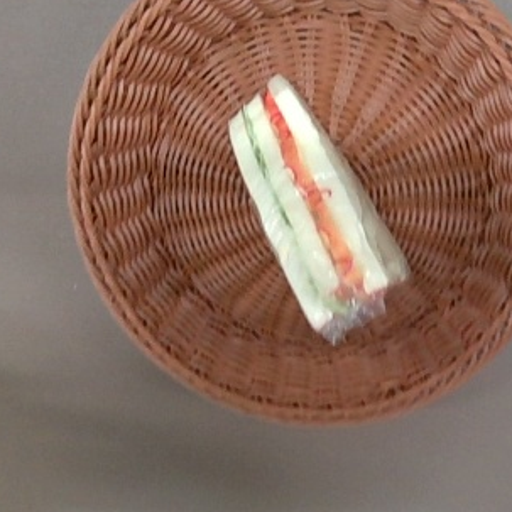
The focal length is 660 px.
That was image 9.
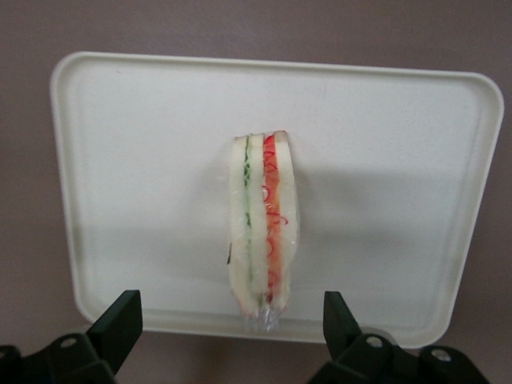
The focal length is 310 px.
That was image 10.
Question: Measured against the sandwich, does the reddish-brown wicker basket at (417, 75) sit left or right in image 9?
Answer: right

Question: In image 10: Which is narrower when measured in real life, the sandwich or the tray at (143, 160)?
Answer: sandwich

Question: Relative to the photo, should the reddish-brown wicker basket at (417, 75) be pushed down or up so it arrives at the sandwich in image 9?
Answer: down

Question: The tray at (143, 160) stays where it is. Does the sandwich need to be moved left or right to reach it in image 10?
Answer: left

